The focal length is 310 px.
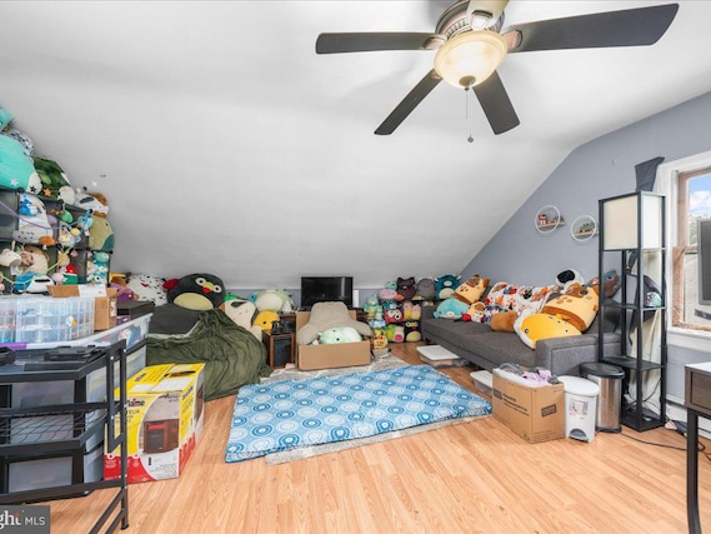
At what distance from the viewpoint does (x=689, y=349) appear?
85.1 inches

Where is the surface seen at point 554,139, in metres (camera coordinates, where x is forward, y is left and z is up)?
(2.84, -1.83, 1.18)

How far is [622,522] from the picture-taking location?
1.37 meters

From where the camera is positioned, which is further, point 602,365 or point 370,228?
point 370,228

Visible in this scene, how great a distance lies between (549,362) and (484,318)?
4.93ft

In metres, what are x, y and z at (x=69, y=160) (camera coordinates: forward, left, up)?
(2.57, 2.28, 0.85)

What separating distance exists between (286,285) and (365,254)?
4.04 ft

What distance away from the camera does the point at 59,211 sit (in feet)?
7.48

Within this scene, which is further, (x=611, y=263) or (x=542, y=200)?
(x=542, y=200)

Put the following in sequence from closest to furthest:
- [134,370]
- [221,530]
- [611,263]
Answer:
[221,530] < [134,370] < [611,263]

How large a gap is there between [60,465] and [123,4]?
215 cm

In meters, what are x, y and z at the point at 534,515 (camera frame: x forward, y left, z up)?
(1.42, -0.82, -1.14)

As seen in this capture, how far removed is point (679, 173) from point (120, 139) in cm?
424

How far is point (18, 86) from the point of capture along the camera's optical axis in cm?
203

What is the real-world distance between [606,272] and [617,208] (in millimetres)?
655

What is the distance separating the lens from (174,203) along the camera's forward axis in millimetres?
3080

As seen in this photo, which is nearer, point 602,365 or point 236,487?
point 236,487

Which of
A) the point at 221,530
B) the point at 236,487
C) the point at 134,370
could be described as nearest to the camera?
the point at 221,530

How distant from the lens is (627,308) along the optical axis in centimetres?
219

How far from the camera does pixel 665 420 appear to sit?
219 cm

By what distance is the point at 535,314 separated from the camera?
8.98ft

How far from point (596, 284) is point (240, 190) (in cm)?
335

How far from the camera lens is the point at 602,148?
278cm
